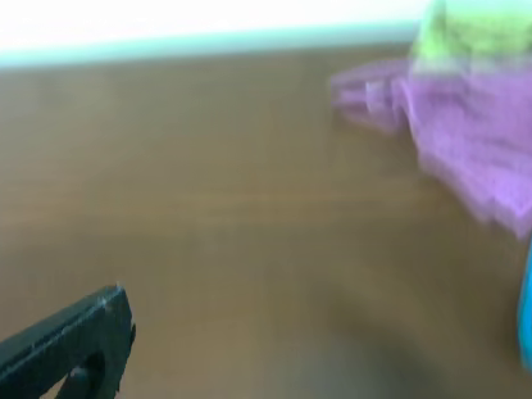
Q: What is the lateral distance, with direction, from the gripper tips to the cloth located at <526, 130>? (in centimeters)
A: Right by 18.5 centimeters
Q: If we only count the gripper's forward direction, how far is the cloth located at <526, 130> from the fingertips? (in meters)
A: Around 0.298 meters
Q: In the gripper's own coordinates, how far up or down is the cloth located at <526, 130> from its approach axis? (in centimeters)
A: Down by 6.0 centimeters
